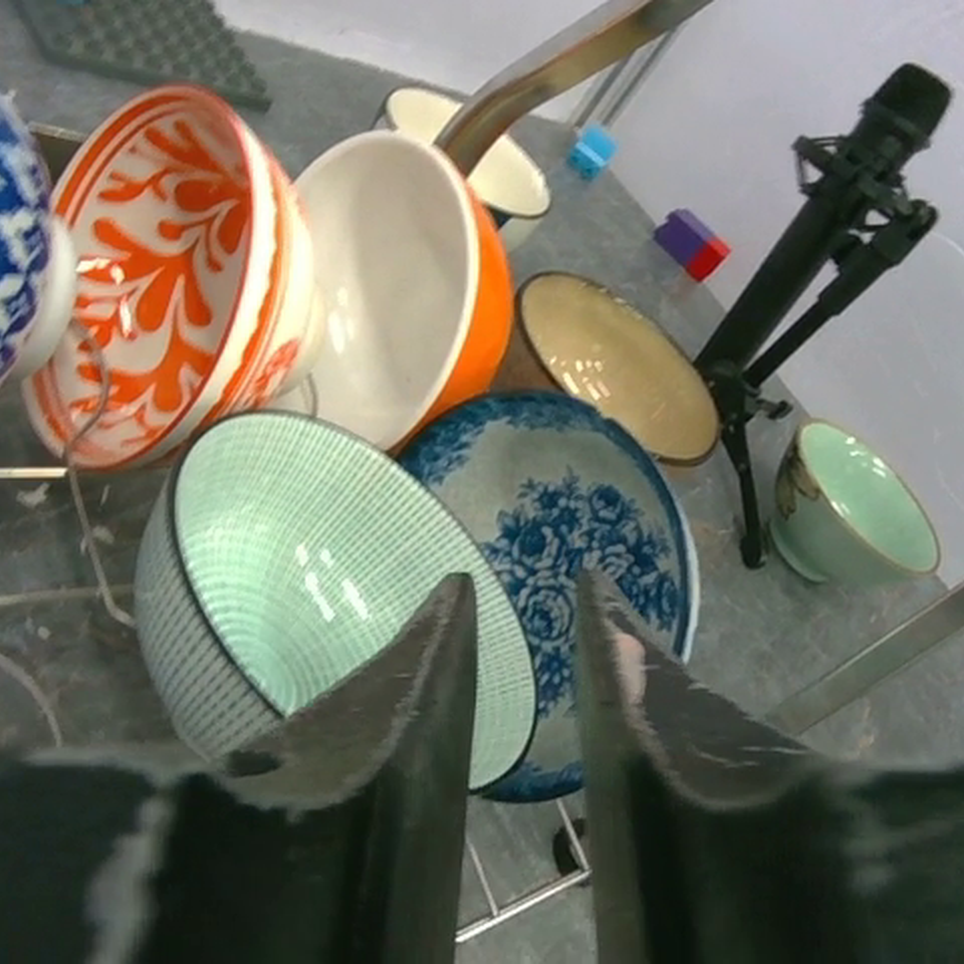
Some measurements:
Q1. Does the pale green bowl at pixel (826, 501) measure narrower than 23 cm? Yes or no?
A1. Yes.

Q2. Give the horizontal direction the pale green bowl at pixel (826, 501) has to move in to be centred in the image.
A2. left

